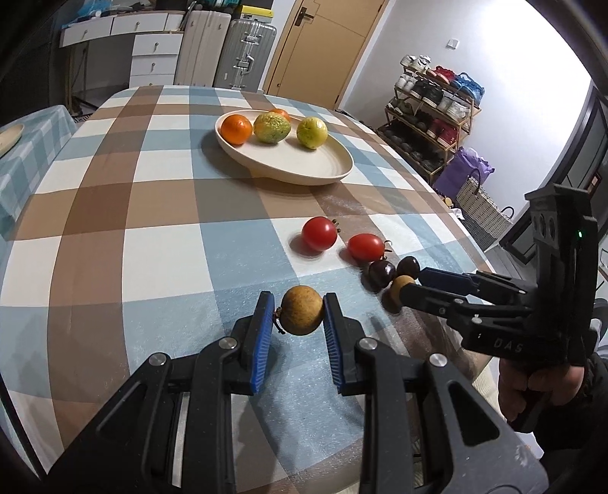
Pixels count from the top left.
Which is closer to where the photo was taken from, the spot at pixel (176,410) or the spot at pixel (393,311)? the spot at pixel (176,410)
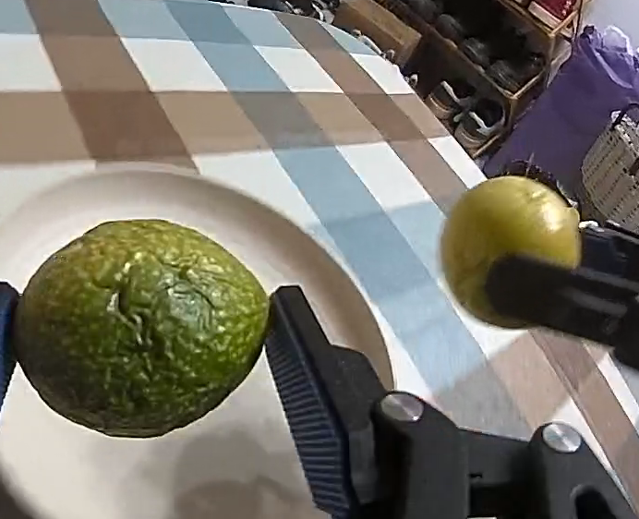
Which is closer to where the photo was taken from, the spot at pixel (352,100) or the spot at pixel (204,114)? the spot at pixel (204,114)
